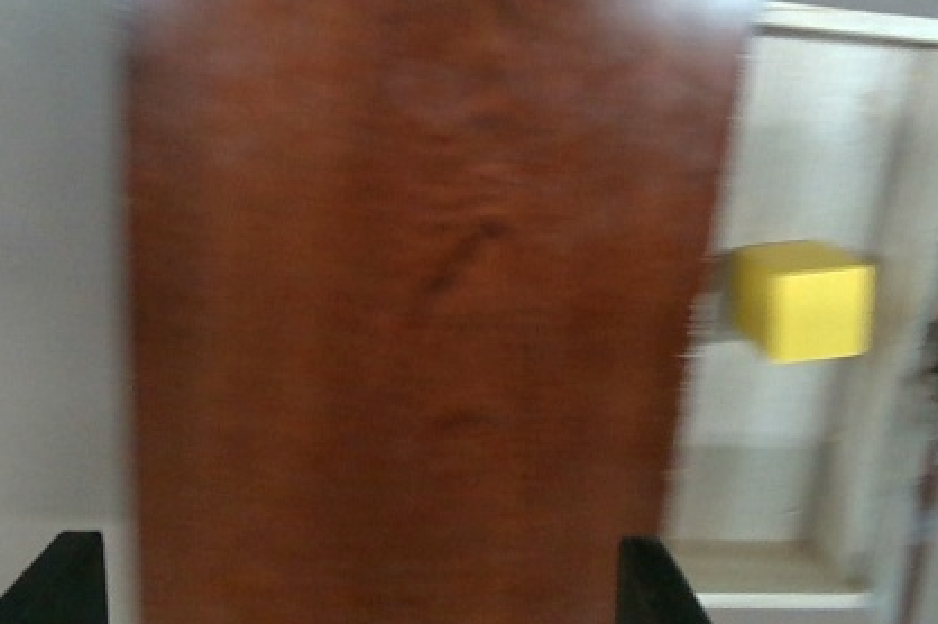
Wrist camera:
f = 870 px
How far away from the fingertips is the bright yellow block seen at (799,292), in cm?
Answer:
Looks like 31.4 cm.
